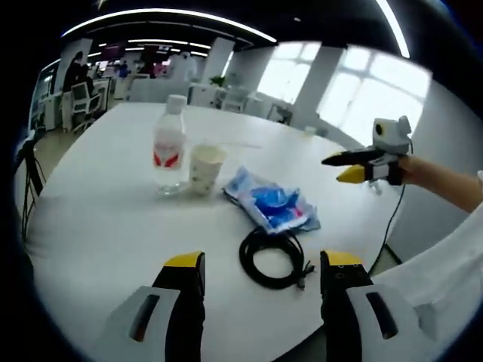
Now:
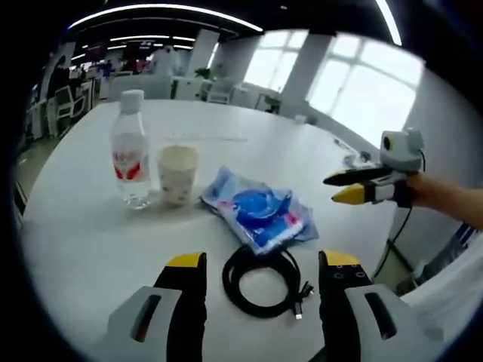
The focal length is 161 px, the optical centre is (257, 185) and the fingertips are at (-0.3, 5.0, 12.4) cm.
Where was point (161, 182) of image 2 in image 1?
[192, 173]
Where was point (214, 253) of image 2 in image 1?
[233, 233]
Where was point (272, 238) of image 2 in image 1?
[281, 223]
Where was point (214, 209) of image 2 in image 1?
[234, 199]
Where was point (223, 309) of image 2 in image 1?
[238, 278]
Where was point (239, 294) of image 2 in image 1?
[253, 265]
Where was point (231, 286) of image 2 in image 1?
[246, 257]
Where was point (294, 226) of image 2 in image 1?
[300, 218]
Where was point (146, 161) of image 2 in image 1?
[182, 154]
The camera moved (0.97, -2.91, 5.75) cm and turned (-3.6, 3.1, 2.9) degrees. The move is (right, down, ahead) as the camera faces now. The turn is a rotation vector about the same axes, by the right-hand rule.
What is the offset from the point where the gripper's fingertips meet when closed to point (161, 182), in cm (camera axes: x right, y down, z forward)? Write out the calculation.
Match in image 1: (192, 173)
Lens distortion: too large to triangulate
Depth ~ 21.3 cm
Right of the camera ~ -14.5 cm
Down from the camera ~ -0.5 cm
Offset = (right, down, depth) - fingertips = (-14.5, -0.5, 21.3) - (-0.3, 5.0, 12.4) = (-14.2, -5.5, 8.9) cm
Would the fingertips close on that exact spot? no
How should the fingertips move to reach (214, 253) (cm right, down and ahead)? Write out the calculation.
Match in image 1: (233, 233)
Lens distortion: too large to triangulate
Depth ~ 20.7 cm
Right of the camera ~ -6.0 cm
Down from the camera ~ 9.5 cm
Offset = (right, down, depth) - fingertips = (-6.0, 9.5, 20.7) - (-0.3, 5.0, 12.4) = (-5.7, 4.5, 8.3) cm
Would the fingertips close on that exact spot? no
